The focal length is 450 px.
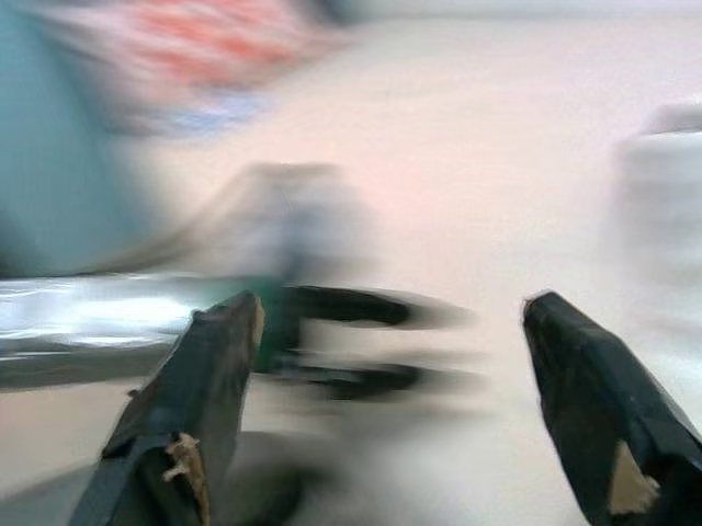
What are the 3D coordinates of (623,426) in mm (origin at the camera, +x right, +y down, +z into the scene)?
(41, 25, 66)

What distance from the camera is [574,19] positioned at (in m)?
0.881

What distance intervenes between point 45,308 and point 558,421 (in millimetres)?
215

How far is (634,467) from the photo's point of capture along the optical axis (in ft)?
0.210

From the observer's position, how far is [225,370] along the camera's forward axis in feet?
0.261

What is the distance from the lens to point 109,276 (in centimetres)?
21.4

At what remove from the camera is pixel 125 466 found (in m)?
0.060

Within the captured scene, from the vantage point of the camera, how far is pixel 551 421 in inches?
3.56

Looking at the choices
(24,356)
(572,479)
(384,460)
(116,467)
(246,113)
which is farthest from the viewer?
(246,113)

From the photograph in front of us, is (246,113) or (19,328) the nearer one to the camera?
(19,328)

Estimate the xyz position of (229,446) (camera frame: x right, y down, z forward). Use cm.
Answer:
(-2.3, 3.5, 8.3)

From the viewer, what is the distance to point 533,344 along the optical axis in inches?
3.90

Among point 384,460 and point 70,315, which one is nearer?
point 70,315

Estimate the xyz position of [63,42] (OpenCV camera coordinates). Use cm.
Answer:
(-55.3, -41.8, 85.1)

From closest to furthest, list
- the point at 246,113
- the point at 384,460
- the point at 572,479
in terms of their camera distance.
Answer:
the point at 572,479 < the point at 384,460 < the point at 246,113

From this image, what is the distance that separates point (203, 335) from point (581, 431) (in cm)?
7.0

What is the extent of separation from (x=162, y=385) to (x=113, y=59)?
1.079 metres

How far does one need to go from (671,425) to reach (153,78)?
1149 millimetres

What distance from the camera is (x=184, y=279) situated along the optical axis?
210 mm

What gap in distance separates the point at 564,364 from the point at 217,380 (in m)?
0.064

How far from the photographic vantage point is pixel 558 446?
0.087 meters

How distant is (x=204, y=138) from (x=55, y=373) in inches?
30.26

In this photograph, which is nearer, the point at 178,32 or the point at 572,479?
the point at 572,479
